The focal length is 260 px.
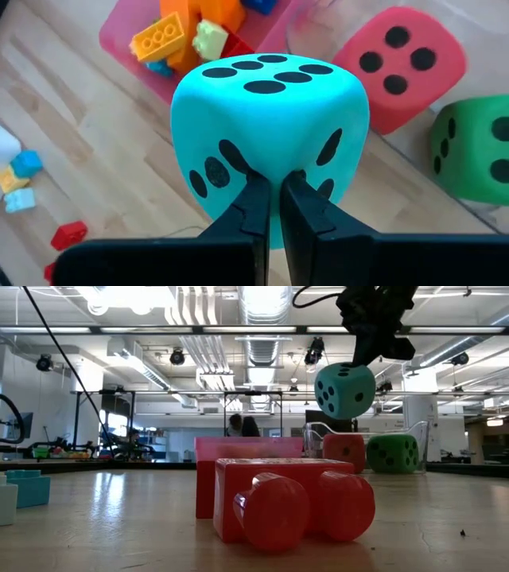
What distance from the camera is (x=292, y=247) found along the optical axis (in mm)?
85

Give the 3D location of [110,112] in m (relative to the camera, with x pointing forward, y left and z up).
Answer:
(0.384, 0.213, 0.045)

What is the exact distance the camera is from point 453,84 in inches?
7.30

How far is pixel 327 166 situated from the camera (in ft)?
0.428

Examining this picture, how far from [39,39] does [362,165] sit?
0.545 meters

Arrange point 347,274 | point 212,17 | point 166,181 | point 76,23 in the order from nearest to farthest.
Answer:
point 347,274 → point 212,17 → point 166,181 → point 76,23

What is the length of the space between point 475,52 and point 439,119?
86 millimetres

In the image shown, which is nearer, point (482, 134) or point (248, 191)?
point (248, 191)

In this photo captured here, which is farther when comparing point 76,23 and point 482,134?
point 76,23

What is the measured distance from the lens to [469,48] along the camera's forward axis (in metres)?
0.255

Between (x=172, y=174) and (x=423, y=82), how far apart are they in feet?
0.966

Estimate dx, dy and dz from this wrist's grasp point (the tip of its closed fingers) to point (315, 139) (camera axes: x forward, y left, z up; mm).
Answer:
(1, -16, 20)

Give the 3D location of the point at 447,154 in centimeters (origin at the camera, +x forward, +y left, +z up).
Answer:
(21.7, -16.4, -1.0)

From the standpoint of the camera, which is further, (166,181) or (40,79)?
(40,79)

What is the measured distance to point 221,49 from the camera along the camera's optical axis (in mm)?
283

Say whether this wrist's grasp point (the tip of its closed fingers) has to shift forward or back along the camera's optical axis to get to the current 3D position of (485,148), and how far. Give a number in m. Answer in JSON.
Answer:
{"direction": "forward", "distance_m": 0.072}

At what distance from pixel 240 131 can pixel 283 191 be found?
29mm

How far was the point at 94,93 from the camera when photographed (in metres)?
0.395

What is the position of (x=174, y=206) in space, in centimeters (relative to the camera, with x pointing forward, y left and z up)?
(34.3, 10.5, -8.4)

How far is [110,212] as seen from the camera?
37.3 cm

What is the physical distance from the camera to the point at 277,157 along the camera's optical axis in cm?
10.0

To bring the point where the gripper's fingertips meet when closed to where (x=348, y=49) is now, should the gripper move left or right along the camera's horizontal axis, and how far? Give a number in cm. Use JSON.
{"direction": "right", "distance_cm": 6.7}

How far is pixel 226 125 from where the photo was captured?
108 mm

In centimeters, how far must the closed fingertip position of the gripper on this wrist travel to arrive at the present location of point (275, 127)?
2.6

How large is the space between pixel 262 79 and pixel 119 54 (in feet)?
0.876

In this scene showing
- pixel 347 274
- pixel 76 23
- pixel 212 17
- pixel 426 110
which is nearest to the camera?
pixel 347 274
